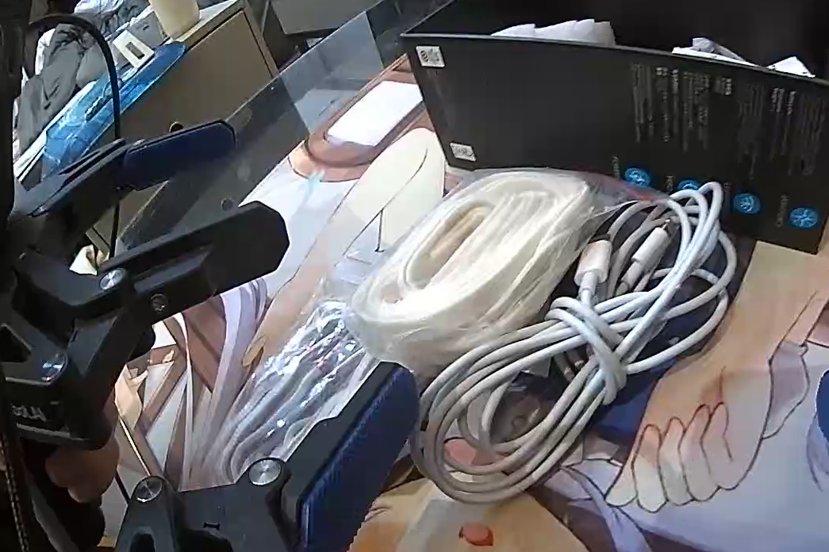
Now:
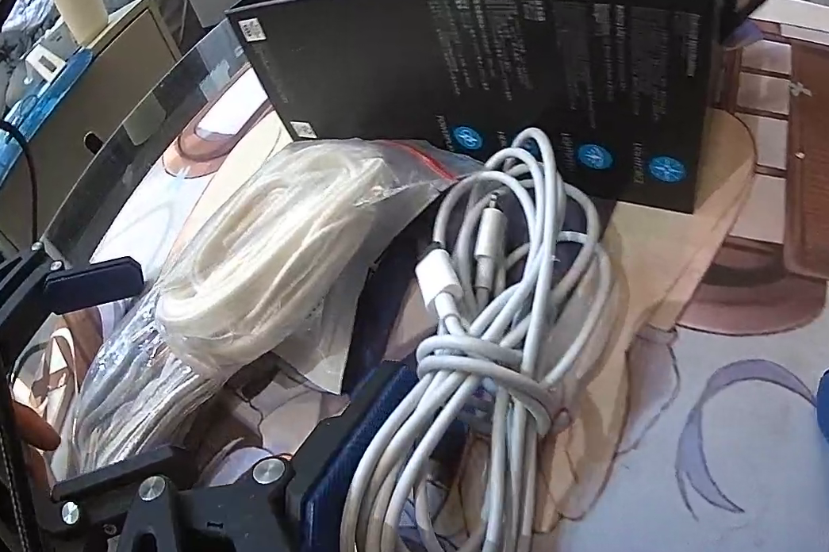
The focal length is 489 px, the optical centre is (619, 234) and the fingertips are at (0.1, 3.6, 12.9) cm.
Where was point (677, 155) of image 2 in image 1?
[813, 207]
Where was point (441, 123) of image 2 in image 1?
[614, 162]
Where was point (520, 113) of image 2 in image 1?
[691, 163]
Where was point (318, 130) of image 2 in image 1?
[480, 154]
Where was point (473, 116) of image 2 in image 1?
[646, 161]
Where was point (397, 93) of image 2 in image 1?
[574, 133]
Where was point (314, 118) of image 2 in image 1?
[478, 143]
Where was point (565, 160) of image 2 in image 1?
[723, 204]
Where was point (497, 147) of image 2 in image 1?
[668, 188]
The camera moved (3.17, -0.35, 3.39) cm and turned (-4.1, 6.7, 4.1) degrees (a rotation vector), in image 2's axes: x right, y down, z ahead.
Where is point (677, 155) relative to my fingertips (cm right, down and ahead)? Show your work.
Match in image 1: (813, 207)
Lens distortion: too large to triangulate
Depth by eye ≈ 13.4 cm
Right of the camera = (x - centre x) * depth / focal length = (677 - 619) * 13.4 / 489 = 1.6 cm
Down from the camera = (y - centre y) * depth / focal length = (155 - 234) * 13.4 / 489 = -2.2 cm
From the fingertips = (right, down, depth) - fingertips = (1.6, -2.2, 13.4) - (0.1, 3.6, 12.9) = (1.5, -5.8, 0.5) cm
Between the fingers? no
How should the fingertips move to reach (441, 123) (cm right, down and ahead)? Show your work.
Match in image 1: (614, 162)
Lens distortion: too large to triangulate
Depth by eye ≈ 14.8 cm
Right of the camera ≈ -5.8 cm
Down from the camera ≈ -3.6 cm
From the fingertips = (right, down, depth) - fingertips = (-5.8, -3.6, 14.8) - (0.1, 3.6, 12.9) = (-5.9, -7.2, 1.9) cm
Between the fingers? no
